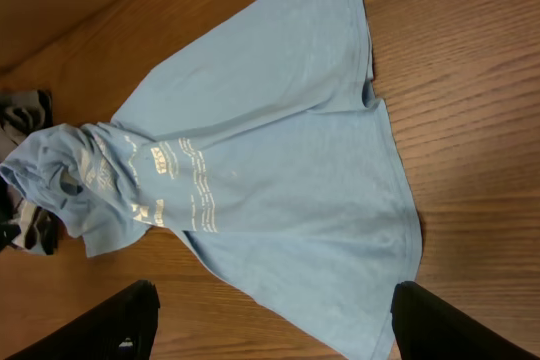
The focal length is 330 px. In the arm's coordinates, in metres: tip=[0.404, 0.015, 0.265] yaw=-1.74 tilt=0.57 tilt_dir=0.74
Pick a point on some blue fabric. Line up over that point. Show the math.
Blue fabric: at (242, 156)
Spot straight below the gripper: (394, 192)
Gap right in the image ≈ -0.192 m
Gap up in the image ≈ 0.034 m
Image right, in the arm's axes = (cos(yaw), sin(yaw)) = (cos(-1.74), sin(-1.74)) = (-0.168, -0.986)
Image up, in the arm's axes = (-sin(yaw), cos(yaw)) = (0.986, -0.168)
Move = gap right · image right + gap up · image up = -0.192 · (-0.168, -0.986) + 0.034 · (0.986, -0.168) = (0.066, 0.184) m
Target = tip + move = (0.404, 0.015) + (0.066, 0.184) = (0.470, 0.199) m
Distance to move = √(0.066² + 0.184²) = 0.195 m
Lined up before the move (within 0.02 m)? 0.195 ≥ 0.02, so no
